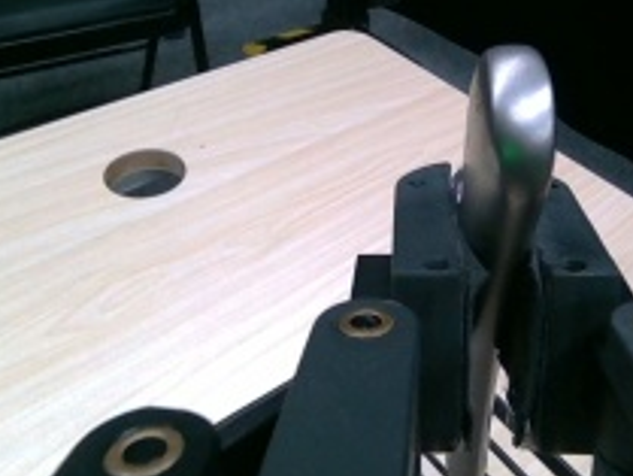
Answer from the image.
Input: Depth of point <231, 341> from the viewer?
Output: About 13.8 in
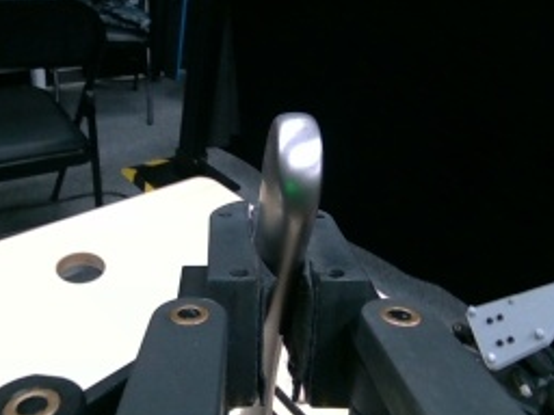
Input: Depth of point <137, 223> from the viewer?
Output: About 21.8 in
